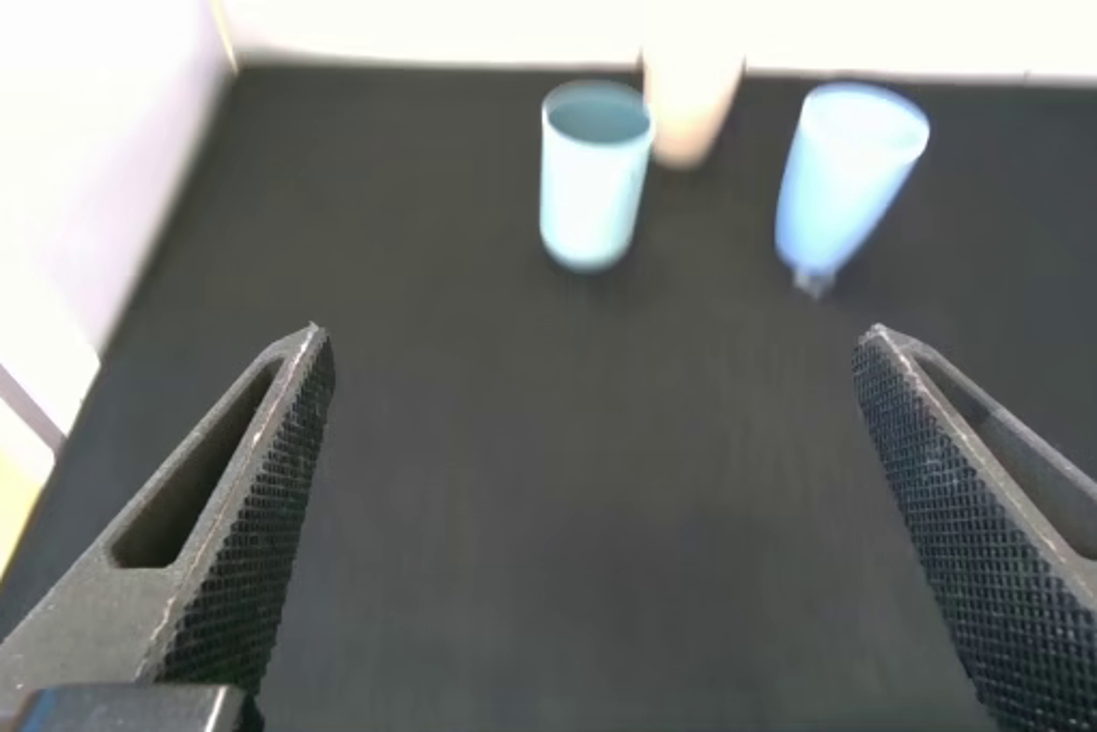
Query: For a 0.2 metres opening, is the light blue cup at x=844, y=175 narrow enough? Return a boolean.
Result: true
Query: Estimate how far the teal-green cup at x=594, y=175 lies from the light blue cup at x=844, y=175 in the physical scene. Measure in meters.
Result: 0.153
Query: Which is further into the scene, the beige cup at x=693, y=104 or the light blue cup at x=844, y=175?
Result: beige cup
